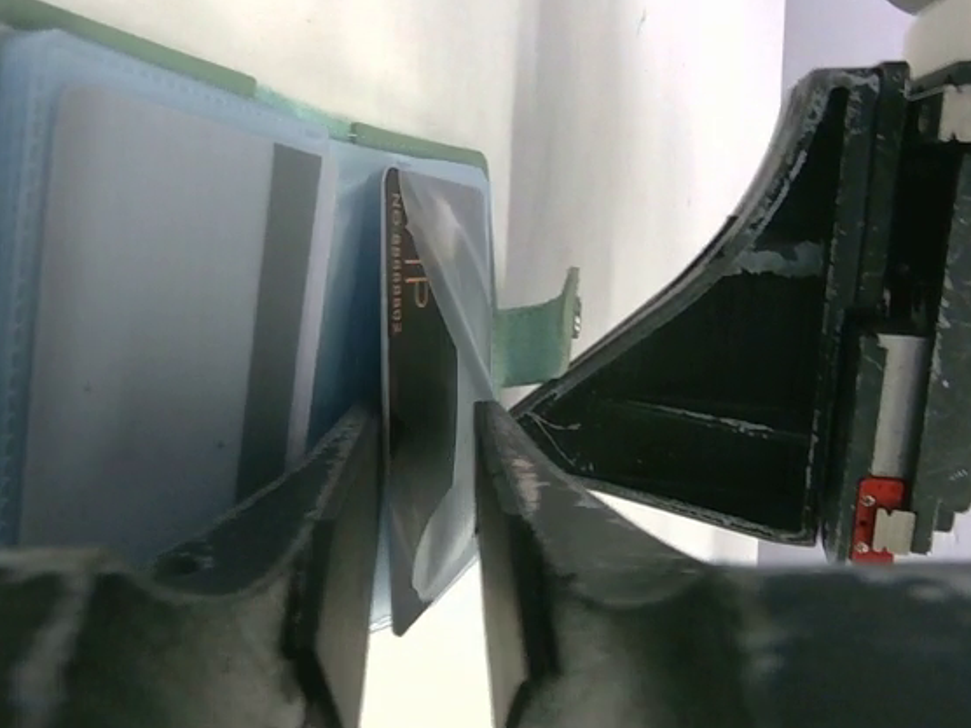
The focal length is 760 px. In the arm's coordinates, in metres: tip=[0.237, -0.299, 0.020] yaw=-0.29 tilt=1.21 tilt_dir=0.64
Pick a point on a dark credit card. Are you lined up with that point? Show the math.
Dark credit card: pixel (416, 339)
Where the gripper would land if lowered straight down: (424, 417)
Error right in the picture ≈ -0.005 m
Error up in the picture ≈ 0.015 m
Picture right, in the arm's axes = (cos(yaw), sin(yaw)) = (cos(-0.29), sin(-0.29)) = (0.958, -0.286)
Picture up, in the arm's axes = (-sin(yaw), cos(yaw)) = (0.286, 0.958)
Move = error right × picture right + error up × picture up = -0.005 × (0.958, -0.286) + 0.015 × (0.286, 0.958) = (-0.001, 0.016) m
Goal = tip + move = (0.237, -0.299) + (-0.001, 0.016) = (0.236, -0.283) m
Distance to move = √((-0.001)² + 0.016²) = 0.016 m
Lined up (within 0.02 m)? 0.016 < 0.02, so yes
